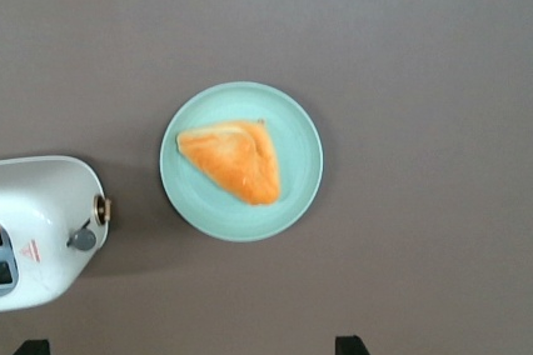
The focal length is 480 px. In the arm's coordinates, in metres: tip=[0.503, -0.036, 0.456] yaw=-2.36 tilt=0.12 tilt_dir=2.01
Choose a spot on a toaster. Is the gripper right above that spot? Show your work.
Toaster: pixel (55, 198)
Where the gripper would land: (235, 126)
Gap right in the picture ≈ -0.184 m
Gap up in the picture ≈ -0.054 m
Picture right, in the arm's axes = (cos(yaw), sin(yaw)) = (cos(-2.36), sin(-2.36)) = (-0.710, -0.704)
Picture up, in the arm's axes = (-sin(yaw), cos(yaw)) = (0.704, -0.710)
Move = gap right × picture right + gap up × picture up = -0.184 × (-0.710, -0.704) + (-0.054) × (0.704, -0.710) = (0.093, 0.168) m
Goal = tip + move = (0.503, -0.036) + (0.093, 0.168) = (0.596, 0.132) m
Distance to move = √(0.093² + 0.168²) = 0.192 m
Lined up (within 0.02 m)? 0.192 ≥ 0.02, so no
